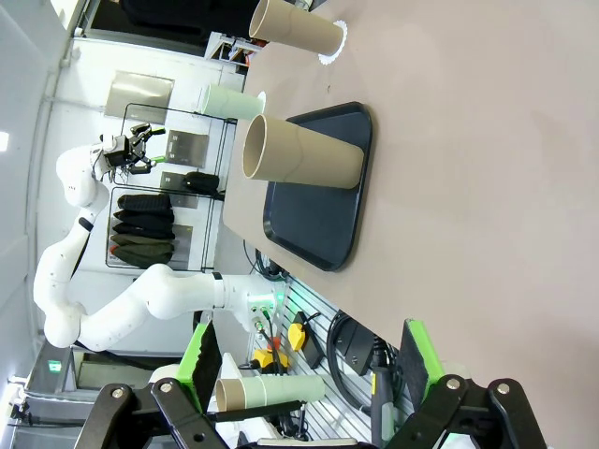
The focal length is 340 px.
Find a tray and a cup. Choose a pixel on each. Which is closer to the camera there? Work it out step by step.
Tray: at (311, 220), depth ≈ 59.7 cm
Cup: at (284, 152), depth ≈ 40.2 cm
Compare the depths: 40.2 < 59.7
Closer: cup
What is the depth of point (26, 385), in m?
2.441
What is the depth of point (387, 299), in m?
0.411
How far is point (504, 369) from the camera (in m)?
0.257
